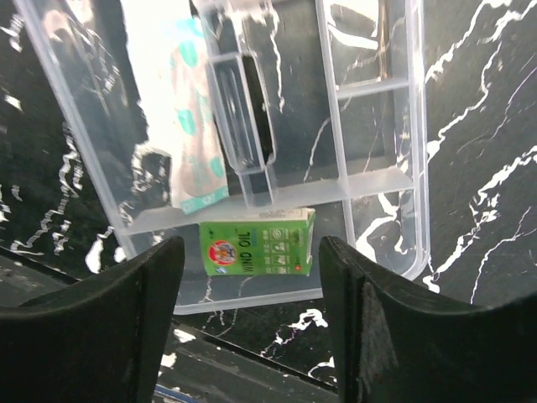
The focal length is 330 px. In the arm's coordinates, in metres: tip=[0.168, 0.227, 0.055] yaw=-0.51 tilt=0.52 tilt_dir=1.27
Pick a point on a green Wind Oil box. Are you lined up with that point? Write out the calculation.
Green Wind Oil box: at (267, 243)
Going straight down, the gripper lands at: (256, 224)
Gap right in the picture ≈ 0.005 m
Gap up in the picture ≈ -0.010 m
Picture right, in the arm's axes = (cos(yaw), sin(yaw)) = (cos(-0.51), sin(-0.51)) = (0.873, -0.488)
Picture up, in the arm's axes = (-sin(yaw), cos(yaw)) = (0.488, 0.873)
Move = gap right × picture right + gap up × picture up = 0.005 × (0.873, -0.488) + (-0.010) × (0.488, 0.873) = (-0.001, -0.011) m
New position = tip + move = (0.168, 0.227) + (-0.001, -0.011) = (0.167, 0.216) m
Distance to move = √((-0.001)² + (-0.011)²) = 0.011 m
Lined up (within 0.02 m)? 0.011 < 0.02, so yes
